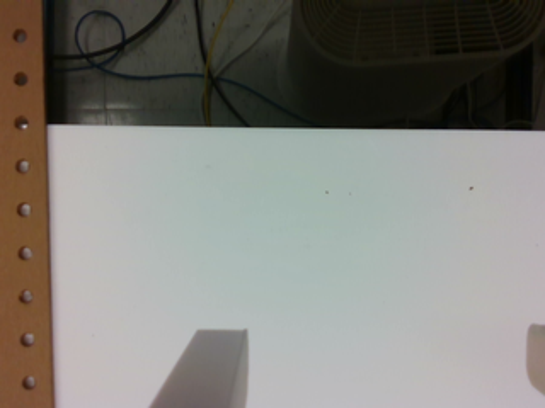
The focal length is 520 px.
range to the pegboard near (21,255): 0.308 metres
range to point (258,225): 0.310 metres
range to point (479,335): 0.311 metres
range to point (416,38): 0.803 metres
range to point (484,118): 1.281 metres
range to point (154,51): 1.264 metres
